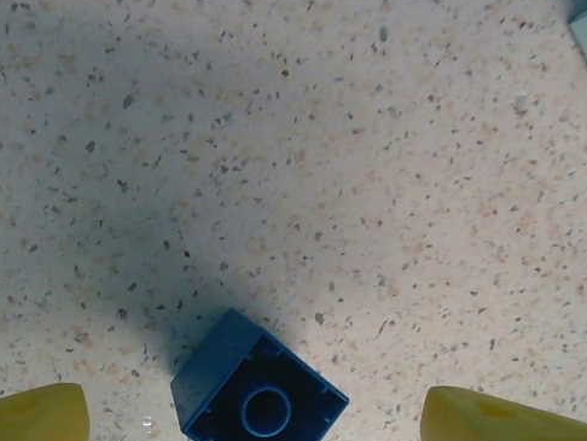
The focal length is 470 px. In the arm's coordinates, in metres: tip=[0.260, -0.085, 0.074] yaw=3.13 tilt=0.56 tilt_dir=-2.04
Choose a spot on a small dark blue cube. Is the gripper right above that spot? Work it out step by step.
Small dark blue cube: pixel (260, 406)
Spot straight below the gripper: (224, 370)
Gap right in the picture ~ 0.010 m
Gap up in the picture ~ -0.011 m
Picture right, in the arm's axes = (cos(yaw), sin(yaw)) = (cos(3.13), sin(3.13)) = (-1.000, 0.012)
Picture up, in the arm's axes = (-sin(yaw), cos(yaw)) = (-0.012, -1.000)
Move = gap right * picture right + gap up * picture up = 0.010 * (-1.000, 0.012) + (-0.011) * (-0.012, -1.000) = (-0.010, 0.011) m
Goal = tip + move = (0.260, -0.085) + (-0.010, 0.011) = (0.250, -0.074) m
Length of the move = sqrt((-0.010)**2 + 0.011**2) = 0.015 m
Lined up (within 0.02 m)? 0.015 < 0.02, so yes
